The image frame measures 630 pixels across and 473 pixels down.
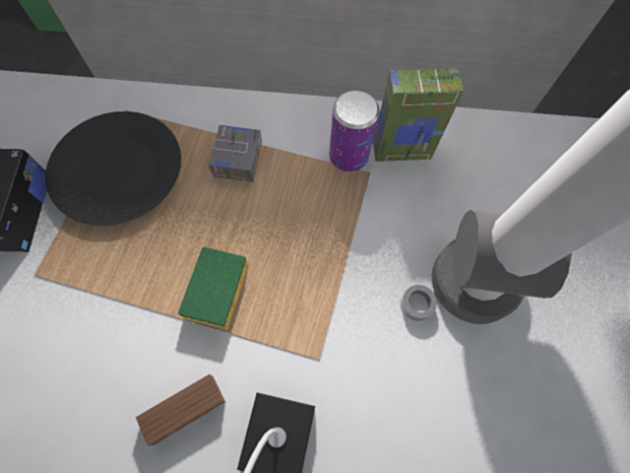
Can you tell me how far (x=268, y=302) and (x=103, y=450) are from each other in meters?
0.277

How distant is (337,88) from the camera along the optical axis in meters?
1.177

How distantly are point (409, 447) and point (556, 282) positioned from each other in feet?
0.900

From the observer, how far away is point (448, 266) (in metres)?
0.627

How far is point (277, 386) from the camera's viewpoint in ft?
1.946

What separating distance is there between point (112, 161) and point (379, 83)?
71.1cm

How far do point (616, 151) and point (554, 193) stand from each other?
0.249ft

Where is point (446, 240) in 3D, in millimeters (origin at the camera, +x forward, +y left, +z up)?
(680, -202, -7)

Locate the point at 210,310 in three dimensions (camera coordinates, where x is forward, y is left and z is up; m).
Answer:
(0.599, 0.142, -0.100)

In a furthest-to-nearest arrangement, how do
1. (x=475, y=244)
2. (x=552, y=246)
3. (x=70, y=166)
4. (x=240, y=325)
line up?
(x=70, y=166), (x=240, y=325), (x=475, y=244), (x=552, y=246)

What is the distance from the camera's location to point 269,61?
111.0 cm

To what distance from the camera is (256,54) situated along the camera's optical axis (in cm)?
109.2

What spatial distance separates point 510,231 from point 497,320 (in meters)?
0.217

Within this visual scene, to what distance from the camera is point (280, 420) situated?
0.545 meters

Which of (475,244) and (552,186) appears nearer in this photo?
(552,186)

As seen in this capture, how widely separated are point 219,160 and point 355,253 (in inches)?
10.04

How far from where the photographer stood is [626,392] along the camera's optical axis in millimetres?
599

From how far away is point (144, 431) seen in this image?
0.544m

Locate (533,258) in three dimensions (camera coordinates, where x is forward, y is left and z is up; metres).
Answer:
(0.456, -0.224, -0.023)

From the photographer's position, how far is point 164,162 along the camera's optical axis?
0.710 metres

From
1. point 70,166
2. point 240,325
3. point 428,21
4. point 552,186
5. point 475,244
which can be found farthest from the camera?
point 428,21

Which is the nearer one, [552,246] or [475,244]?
[552,246]
